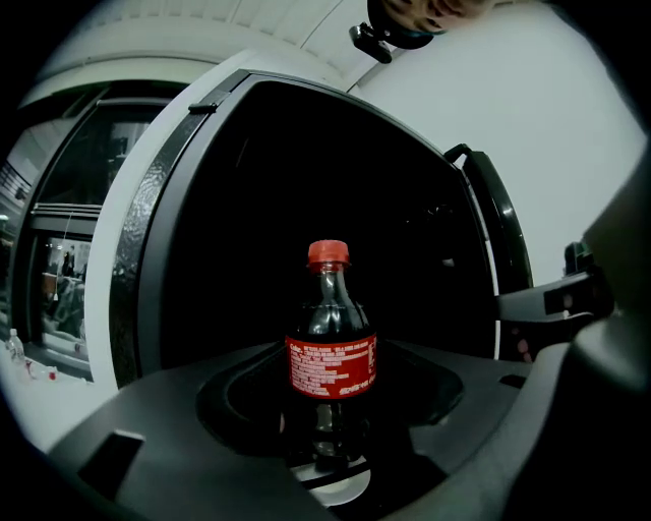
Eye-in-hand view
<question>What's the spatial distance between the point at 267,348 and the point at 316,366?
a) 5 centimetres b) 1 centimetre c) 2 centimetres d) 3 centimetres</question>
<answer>d)</answer>
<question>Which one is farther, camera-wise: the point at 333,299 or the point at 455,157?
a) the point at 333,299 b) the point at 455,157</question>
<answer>b)</answer>
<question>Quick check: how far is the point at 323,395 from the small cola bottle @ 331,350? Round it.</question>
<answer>3 centimetres</answer>
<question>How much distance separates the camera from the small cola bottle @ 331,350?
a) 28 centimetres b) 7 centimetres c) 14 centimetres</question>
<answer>b)</answer>
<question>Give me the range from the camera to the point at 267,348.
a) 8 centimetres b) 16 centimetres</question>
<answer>a)</answer>
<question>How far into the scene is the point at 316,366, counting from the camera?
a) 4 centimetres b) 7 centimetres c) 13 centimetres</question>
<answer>b)</answer>
